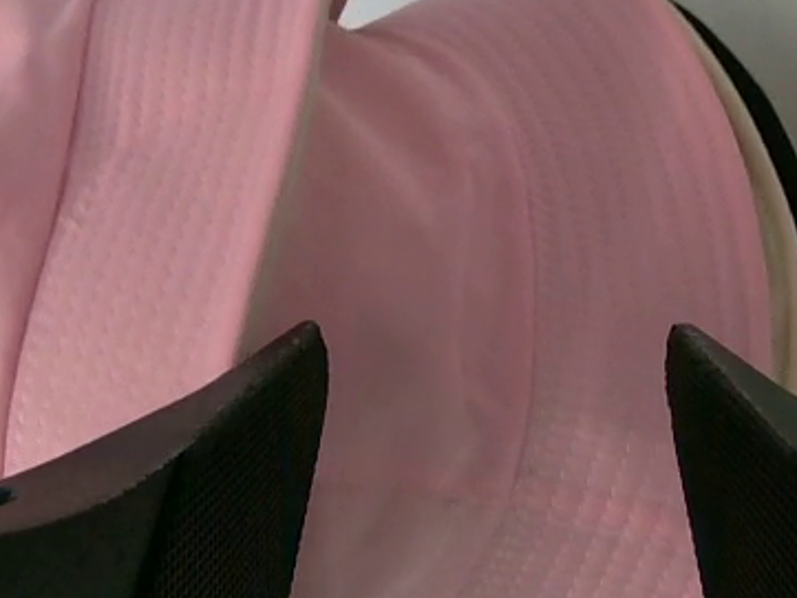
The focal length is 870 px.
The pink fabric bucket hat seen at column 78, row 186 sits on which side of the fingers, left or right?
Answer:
Left.
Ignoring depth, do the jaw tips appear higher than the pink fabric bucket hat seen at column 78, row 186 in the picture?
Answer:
No.
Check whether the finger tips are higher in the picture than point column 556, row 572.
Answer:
Yes.
